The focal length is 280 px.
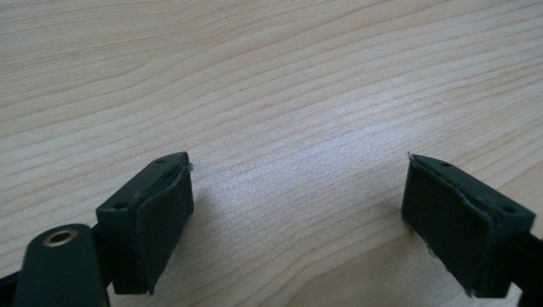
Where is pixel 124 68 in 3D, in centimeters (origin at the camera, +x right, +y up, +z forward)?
(-7.4, 4.3, 13.9)

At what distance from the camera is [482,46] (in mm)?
151

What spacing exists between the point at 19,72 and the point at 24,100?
1.9 cm

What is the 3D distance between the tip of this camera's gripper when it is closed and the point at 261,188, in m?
0.015

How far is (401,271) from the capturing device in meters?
0.101

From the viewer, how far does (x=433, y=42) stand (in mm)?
151

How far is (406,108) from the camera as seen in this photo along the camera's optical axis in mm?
132

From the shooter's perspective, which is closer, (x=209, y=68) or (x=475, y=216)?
(x=475, y=216)

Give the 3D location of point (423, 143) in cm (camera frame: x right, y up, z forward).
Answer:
(6.8, 0.4, 12.4)

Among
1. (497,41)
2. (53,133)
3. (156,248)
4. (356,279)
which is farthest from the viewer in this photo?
(497,41)

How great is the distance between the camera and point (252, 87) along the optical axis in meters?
0.135

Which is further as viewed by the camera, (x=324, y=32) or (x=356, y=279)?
(x=324, y=32)

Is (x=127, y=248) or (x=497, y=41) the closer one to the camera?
(x=127, y=248)

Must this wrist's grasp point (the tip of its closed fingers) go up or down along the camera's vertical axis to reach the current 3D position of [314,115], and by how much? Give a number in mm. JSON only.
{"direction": "up", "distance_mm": 25}

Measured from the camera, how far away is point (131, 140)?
4.80 inches

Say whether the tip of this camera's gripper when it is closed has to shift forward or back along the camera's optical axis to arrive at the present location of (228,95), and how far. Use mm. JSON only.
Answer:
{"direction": "forward", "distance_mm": 20}

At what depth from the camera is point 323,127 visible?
12.7 cm

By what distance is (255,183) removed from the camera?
4.51 inches

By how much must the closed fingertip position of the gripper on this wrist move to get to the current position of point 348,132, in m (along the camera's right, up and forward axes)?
(0.025, 0.017, 0.012)

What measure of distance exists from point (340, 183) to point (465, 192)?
0.051m

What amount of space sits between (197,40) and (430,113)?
0.406 feet

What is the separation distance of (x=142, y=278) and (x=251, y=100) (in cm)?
8.9

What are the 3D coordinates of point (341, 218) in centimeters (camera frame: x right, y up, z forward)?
(2.7, -2.5, 10.9)

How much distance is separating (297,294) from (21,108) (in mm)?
147

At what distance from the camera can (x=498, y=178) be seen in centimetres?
11.8

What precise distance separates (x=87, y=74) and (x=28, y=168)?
0.051 m

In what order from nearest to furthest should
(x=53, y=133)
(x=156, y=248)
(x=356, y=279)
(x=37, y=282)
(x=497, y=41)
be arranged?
(x=37, y=282)
(x=156, y=248)
(x=356, y=279)
(x=53, y=133)
(x=497, y=41)
